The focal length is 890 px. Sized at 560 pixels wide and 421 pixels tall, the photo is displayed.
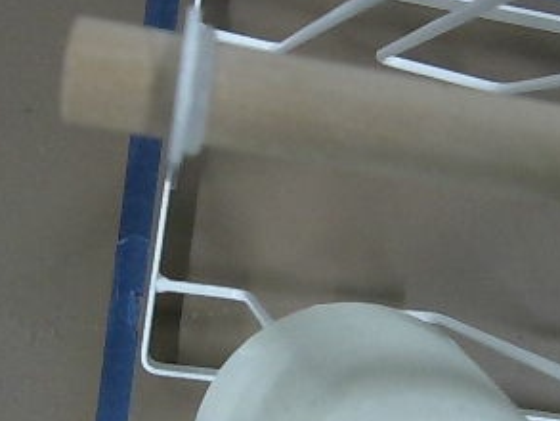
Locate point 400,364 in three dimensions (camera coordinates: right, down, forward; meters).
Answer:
(0.021, 0.027, 0.156)

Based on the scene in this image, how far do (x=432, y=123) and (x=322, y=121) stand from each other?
14 millimetres

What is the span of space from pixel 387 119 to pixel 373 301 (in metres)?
0.18

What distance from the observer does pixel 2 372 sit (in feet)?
0.91

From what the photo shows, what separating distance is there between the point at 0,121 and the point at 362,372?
16.8 centimetres

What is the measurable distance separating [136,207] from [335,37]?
0.08m

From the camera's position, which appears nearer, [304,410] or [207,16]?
[304,410]

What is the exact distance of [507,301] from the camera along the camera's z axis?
29.3 centimetres

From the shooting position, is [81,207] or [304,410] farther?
[81,207]

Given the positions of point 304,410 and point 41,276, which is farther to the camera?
point 41,276

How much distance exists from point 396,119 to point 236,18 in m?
0.18

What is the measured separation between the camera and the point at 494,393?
15.5 centimetres

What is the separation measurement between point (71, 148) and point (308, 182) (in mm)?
75

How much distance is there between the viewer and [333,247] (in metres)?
0.29

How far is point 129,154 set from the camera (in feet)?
0.92

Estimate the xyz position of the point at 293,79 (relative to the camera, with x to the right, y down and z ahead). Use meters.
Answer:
(0.002, -0.016, 0.110)

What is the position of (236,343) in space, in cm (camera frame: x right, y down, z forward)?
(-1.4, 4.2, 28.3)

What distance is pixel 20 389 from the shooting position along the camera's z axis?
0.28 meters

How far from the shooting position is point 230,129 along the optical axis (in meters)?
0.11

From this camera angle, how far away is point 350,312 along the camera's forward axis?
19.6 cm

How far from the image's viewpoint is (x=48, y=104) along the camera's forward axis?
278 mm
